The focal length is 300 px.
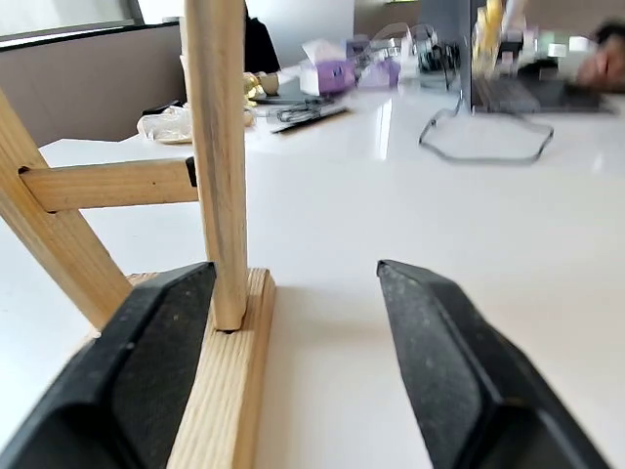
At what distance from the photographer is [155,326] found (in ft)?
0.211

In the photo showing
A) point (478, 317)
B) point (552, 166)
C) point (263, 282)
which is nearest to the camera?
point (478, 317)

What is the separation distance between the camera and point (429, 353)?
0.223 ft

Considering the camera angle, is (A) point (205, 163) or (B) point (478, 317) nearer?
(B) point (478, 317)

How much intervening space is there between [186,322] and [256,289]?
0.150m

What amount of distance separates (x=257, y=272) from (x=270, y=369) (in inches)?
3.05

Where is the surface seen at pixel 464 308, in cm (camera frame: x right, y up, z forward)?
(3.4, -1.3, 6.5)

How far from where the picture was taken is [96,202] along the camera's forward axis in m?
0.161

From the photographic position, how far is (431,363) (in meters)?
0.067

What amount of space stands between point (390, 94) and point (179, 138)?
1.577 feet

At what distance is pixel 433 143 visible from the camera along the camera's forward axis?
0.462 meters

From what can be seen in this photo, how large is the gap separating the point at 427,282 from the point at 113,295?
0.659ft

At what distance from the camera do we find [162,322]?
0.220 ft

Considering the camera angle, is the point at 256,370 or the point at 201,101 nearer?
the point at 201,101

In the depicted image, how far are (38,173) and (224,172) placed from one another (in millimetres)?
103

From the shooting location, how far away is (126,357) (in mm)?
56

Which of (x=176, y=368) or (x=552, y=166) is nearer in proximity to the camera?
(x=176, y=368)

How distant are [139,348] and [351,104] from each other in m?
0.726

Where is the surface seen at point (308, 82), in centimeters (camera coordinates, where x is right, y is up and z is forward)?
(0.2, 42.8, 75.4)

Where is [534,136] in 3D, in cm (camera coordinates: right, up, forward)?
(33.8, 17.1, 44.2)

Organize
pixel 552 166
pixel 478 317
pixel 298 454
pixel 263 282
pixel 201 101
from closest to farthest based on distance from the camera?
pixel 478 317 < pixel 201 101 < pixel 298 454 < pixel 263 282 < pixel 552 166

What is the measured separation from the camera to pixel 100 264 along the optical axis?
0.624 feet

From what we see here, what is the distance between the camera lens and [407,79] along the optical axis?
2.520 ft
